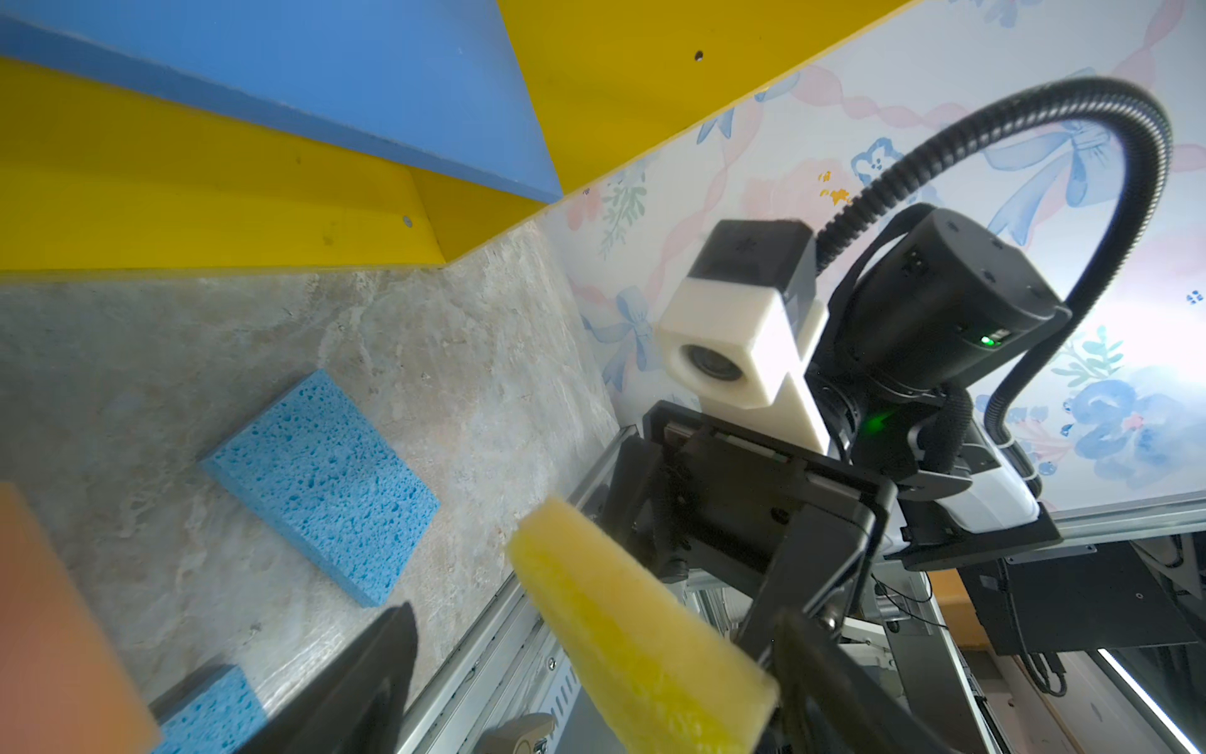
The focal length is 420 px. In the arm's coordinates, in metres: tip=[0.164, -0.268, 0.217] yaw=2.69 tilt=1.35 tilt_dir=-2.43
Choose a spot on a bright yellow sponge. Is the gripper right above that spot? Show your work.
Bright yellow sponge: pixel (680, 695)
Where the gripper would land: (589, 631)
Offset right in the image ~ 0.007 m
Offset up in the image ~ -0.011 m
Image right, in the arm's axes = (cos(yaw), sin(yaw)) = (cos(2.69), sin(2.69)) = (-0.900, 0.436)
Image up, in the arm's axes = (-sin(yaw), cos(yaw)) = (-0.436, -0.900)
Move = offset right * image right + offset up * image up = 0.007 * (-0.900, 0.436) + (-0.011) * (-0.436, -0.900) = (-0.002, 0.013) m
Target = tip + move = (0.164, -0.268) + (-0.002, 0.013) = (0.162, -0.255) m
Distance to move = sqrt((-0.002)**2 + 0.013**2) = 0.013 m
Lined up (within 0.02 m)? 0.013 < 0.02, so yes
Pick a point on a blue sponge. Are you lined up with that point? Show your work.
Blue sponge: pixel (307, 464)
Where the gripper would land: (589, 631)
Offset right in the image ~ 0.018 m (as if seen from straight overhead; perspective puts the point's pixel left of the landing spot)
Offset up in the image ~ 0.095 m
Image right, in the arm's axes = (cos(yaw), sin(yaw)) = (cos(2.69), sin(2.69)) = (-0.900, 0.436)
Image up, in the arm's axes = (-sin(yaw), cos(yaw)) = (-0.436, -0.900)
Move = offset right * image right + offset up * image up = 0.018 * (-0.900, 0.436) + 0.095 * (-0.436, -0.900) = (-0.058, -0.078) m
Target = tip + move = (0.164, -0.268) + (-0.058, -0.078) = (0.106, -0.346) m
Distance to move = sqrt((-0.058)**2 + (-0.078)**2) = 0.097 m
Lined up (within 0.02 m)? 0.097 >= 0.02, so no
